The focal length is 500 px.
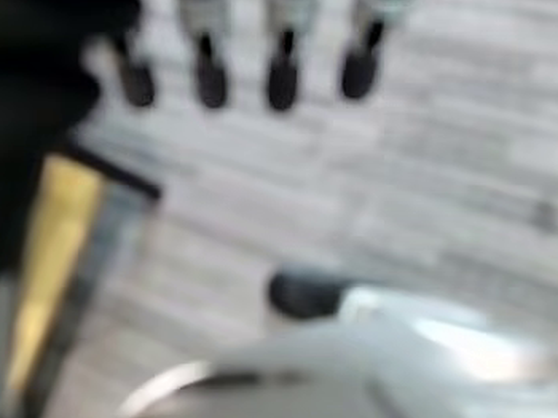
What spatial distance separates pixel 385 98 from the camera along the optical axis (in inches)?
26.55

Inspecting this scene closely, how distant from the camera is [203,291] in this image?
2.185 ft

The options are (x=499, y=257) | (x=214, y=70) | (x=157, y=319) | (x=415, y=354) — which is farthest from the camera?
(x=157, y=319)

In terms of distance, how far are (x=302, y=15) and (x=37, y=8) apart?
0.282ft

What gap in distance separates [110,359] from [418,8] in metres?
0.635

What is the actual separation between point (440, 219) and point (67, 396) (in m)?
0.533

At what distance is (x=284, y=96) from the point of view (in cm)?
16.2

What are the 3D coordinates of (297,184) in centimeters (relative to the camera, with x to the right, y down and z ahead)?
(2.4, -3.3, 67.3)

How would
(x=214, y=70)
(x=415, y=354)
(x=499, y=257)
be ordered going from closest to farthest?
(x=214, y=70) → (x=415, y=354) → (x=499, y=257)

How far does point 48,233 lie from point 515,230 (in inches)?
21.75

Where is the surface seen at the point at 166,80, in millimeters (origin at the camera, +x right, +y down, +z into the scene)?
(-175, -199, 763)

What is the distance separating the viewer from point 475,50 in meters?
0.662

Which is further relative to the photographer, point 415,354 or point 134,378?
point 134,378

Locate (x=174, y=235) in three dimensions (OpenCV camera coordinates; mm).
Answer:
(-146, 36, 694)

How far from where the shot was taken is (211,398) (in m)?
0.140

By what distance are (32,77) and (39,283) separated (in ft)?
1.936

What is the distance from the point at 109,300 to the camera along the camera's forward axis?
691 mm

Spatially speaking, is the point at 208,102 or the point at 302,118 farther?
the point at 302,118

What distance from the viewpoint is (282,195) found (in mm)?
674

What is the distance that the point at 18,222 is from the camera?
0.081 metres

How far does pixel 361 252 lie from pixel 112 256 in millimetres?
346

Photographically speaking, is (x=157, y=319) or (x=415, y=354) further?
(x=157, y=319)

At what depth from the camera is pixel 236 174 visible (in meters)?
0.697
